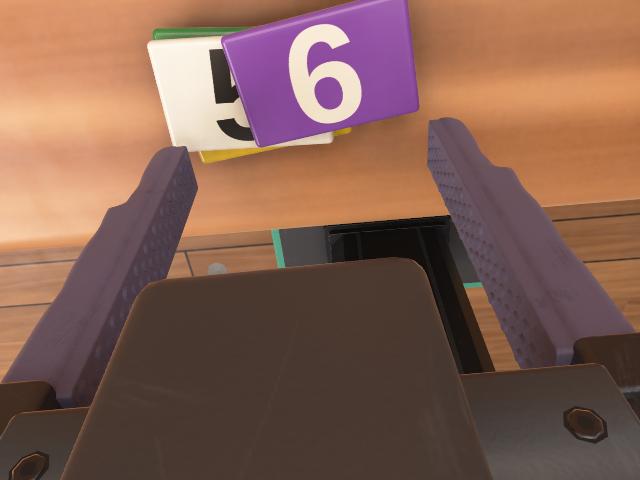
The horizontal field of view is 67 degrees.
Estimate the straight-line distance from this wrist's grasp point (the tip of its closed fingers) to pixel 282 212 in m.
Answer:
0.06

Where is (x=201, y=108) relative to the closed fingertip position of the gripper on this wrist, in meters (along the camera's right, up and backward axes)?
(-0.038, 0.017, -0.003)

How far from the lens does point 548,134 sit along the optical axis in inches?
7.73

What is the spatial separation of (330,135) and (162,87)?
0.06 metres

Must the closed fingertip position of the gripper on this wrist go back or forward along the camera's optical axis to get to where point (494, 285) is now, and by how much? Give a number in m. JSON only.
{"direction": "back", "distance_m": 0.060}

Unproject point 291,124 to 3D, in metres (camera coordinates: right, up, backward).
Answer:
(-0.010, 0.041, -0.169)

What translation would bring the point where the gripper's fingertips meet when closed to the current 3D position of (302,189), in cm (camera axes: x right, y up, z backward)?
(-0.4, -0.7, -4.5)

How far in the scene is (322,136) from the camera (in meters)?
0.18

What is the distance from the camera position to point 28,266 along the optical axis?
1178 millimetres

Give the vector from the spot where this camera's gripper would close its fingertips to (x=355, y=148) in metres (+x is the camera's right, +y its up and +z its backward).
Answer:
(0.018, 0.009, -0.034)

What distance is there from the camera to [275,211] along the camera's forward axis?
0.22 meters

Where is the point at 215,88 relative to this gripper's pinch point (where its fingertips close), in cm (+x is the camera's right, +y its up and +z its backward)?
(-3.2, 2.3, 0.1)

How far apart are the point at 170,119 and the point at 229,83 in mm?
26

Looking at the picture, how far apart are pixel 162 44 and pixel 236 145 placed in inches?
1.62

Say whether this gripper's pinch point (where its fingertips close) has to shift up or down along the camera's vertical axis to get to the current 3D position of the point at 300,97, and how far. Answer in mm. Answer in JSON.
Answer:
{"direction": "up", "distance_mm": 19}

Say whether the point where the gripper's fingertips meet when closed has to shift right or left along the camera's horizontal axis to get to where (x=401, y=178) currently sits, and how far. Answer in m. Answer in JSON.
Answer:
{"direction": "right", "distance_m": 0.039}

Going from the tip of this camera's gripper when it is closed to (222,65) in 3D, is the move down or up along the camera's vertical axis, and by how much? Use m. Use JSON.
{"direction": "up", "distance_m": 0.029}

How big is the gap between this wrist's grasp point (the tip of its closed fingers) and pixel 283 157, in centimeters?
3.8

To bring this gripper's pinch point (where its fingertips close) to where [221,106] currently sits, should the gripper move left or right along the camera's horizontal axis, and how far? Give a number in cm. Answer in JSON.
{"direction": "left", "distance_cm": 3.1}

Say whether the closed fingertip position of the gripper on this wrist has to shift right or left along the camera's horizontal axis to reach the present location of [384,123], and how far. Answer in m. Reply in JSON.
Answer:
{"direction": "right", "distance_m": 0.030}
